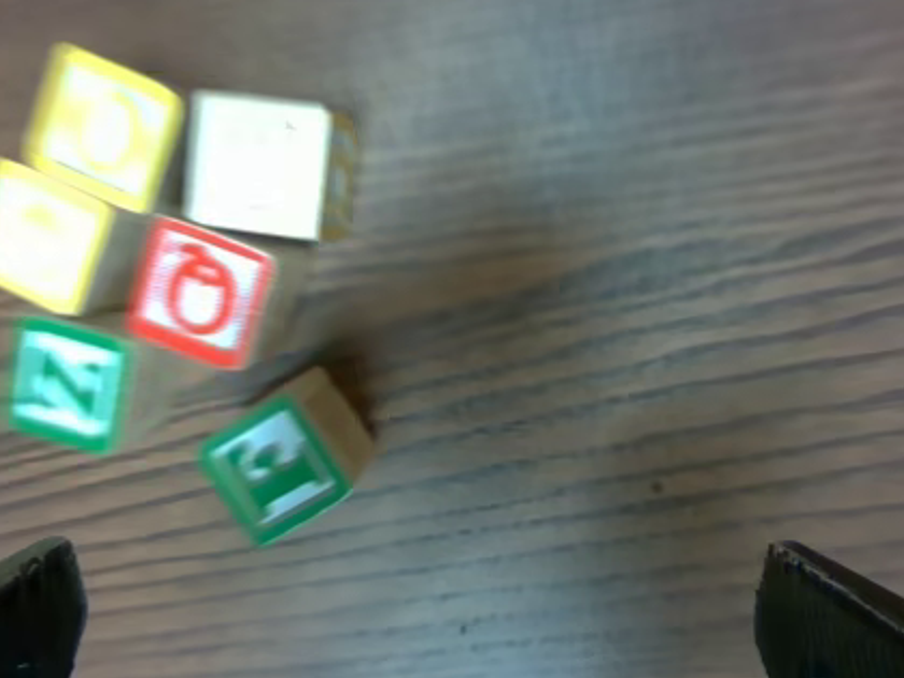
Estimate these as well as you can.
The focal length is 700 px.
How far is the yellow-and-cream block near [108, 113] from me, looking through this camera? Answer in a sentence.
From the viewpoint of this photo, the yellow-and-cream block near [108, 113] is 6 in away.
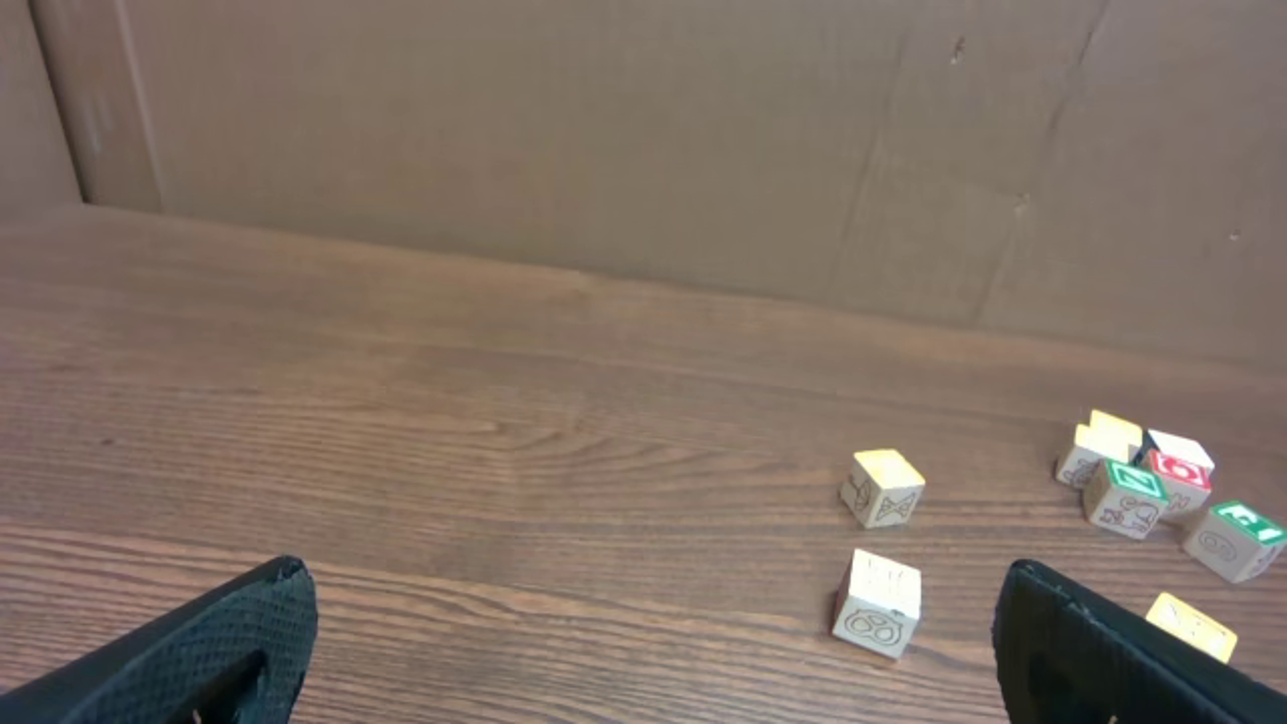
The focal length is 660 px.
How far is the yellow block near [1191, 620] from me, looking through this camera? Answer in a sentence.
From the viewpoint of this photo, the yellow block near [1191, 620] is 12 in away.
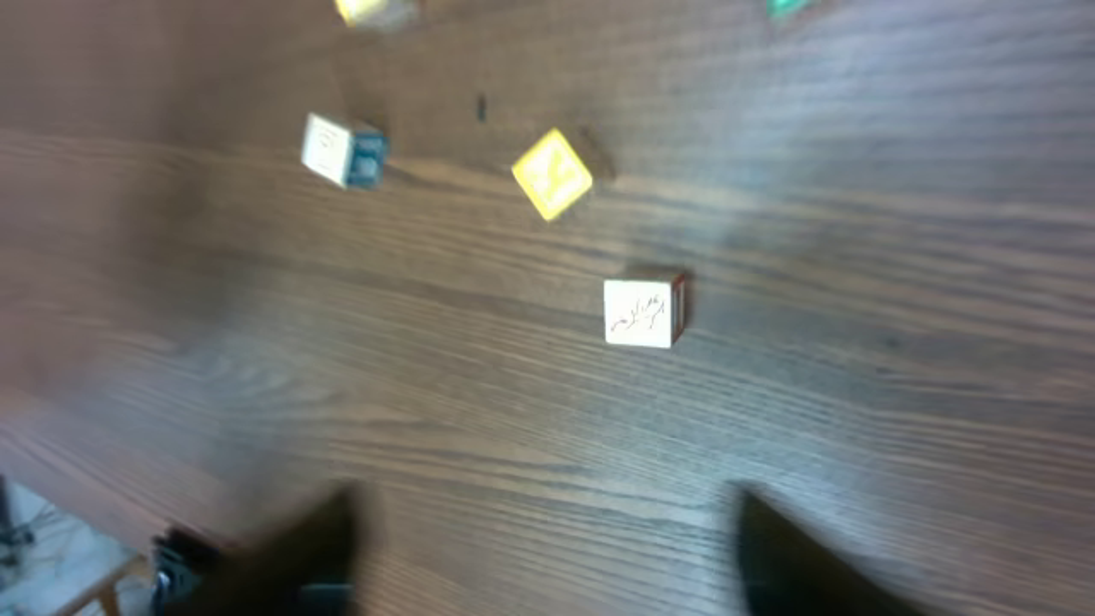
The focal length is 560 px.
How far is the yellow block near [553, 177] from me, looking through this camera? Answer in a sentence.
From the viewpoint of this photo, the yellow block near [553, 177] is 10 in away.
